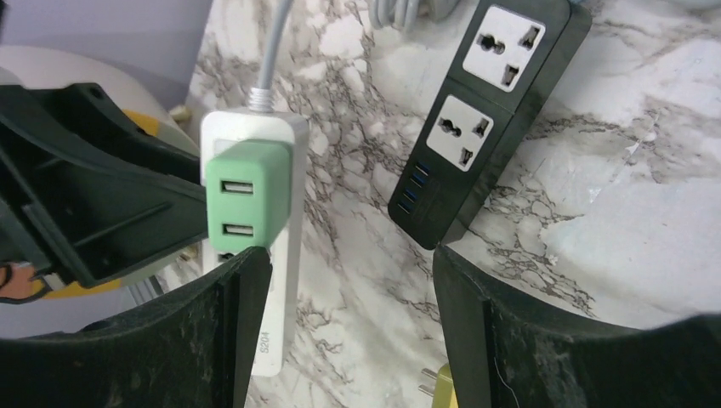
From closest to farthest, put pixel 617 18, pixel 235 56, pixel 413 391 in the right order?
pixel 617 18, pixel 413 391, pixel 235 56

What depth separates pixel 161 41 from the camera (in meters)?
0.51

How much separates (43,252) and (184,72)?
0.44m

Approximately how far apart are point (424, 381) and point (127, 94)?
1.356 ft

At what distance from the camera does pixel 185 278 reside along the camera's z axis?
536 millimetres

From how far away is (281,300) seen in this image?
0.21 m

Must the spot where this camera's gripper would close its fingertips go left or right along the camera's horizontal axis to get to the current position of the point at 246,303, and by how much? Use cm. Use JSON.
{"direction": "left", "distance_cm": 3.2}

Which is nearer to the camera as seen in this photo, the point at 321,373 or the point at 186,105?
the point at 321,373

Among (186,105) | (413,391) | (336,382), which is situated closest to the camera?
(413,391)

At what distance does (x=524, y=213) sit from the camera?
0.773ft

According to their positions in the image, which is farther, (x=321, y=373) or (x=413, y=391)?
(x=321, y=373)

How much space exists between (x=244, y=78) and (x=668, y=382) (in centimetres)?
47.1

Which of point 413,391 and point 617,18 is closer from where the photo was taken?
point 617,18

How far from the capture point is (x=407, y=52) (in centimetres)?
29.3

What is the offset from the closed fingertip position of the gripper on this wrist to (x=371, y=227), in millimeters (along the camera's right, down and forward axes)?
(12, -1, 166)

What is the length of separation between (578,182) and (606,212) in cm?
2.3

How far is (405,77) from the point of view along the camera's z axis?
29.3 centimetres

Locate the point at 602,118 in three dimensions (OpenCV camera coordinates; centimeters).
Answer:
(13.7, -5.0, 20.8)

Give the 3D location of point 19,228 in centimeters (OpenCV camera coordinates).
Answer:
(-16.2, 1.0, 17.2)

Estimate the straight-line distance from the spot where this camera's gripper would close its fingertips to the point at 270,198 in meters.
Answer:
0.04

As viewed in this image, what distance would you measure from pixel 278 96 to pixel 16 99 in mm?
252

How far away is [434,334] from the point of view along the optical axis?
0.28 metres

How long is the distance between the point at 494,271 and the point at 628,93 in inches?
5.10

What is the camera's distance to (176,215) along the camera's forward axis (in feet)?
0.62

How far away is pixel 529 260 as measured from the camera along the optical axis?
0.766 ft

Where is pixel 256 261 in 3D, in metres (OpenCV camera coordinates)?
(-0.038, 0.019, 0.130)

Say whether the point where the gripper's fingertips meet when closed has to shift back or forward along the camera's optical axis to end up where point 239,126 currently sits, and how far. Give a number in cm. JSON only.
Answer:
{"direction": "forward", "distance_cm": 3.1}
